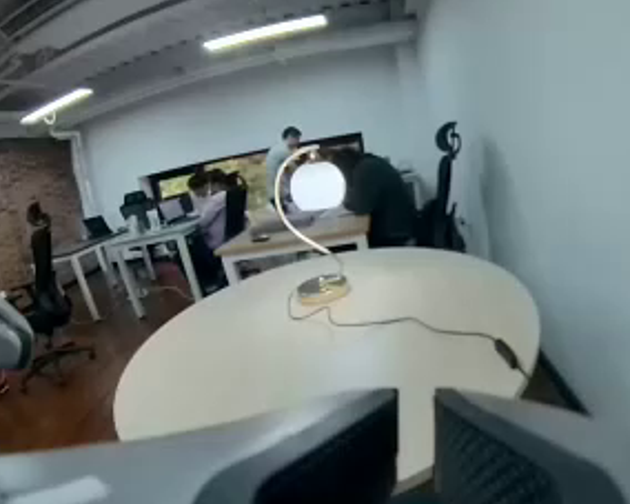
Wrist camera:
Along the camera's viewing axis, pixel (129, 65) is 4.11 metres out.
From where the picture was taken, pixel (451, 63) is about 2.01 metres away.
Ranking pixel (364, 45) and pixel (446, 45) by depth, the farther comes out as pixel (364, 45).
